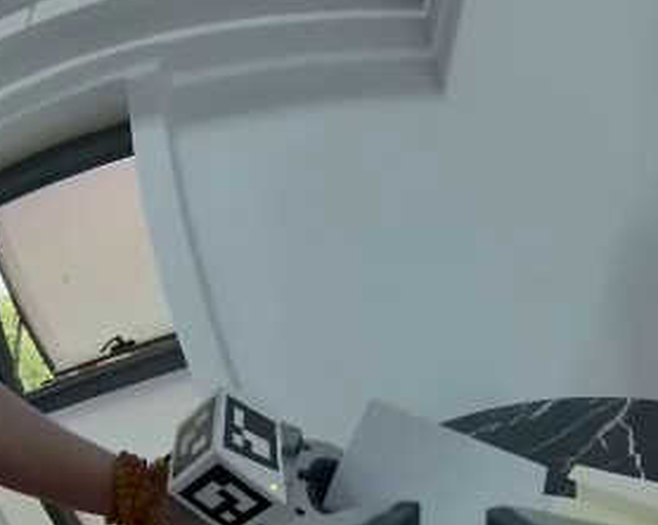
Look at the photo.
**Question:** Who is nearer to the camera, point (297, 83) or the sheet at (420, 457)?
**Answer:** The sheet at (420, 457)

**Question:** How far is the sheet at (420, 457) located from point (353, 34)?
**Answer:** 1.39 m

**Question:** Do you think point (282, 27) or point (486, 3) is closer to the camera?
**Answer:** Point (486, 3)

